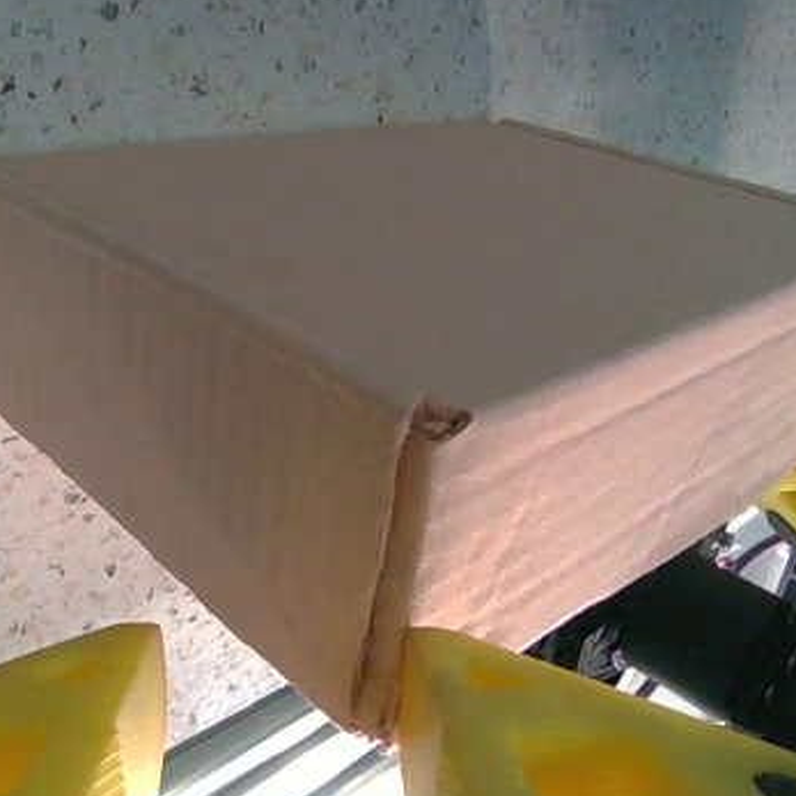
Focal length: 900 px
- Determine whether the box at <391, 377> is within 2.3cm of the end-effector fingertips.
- Nope
